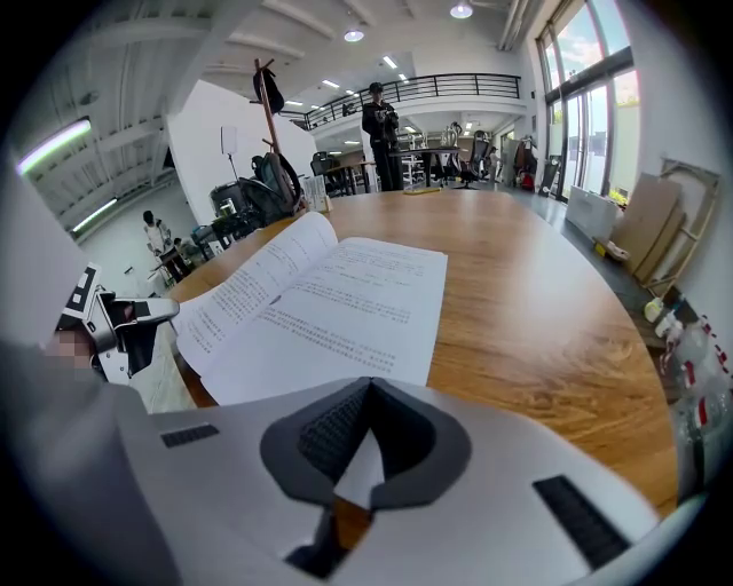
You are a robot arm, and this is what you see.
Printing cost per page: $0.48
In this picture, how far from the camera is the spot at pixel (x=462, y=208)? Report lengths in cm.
42.1 cm
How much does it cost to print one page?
Printing one page costs $0.48.
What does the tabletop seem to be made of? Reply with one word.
Wood
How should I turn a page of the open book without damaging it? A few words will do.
Gently, by the page's edge.
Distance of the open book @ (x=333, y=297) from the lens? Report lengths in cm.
19.0 cm
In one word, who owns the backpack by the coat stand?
Unknown
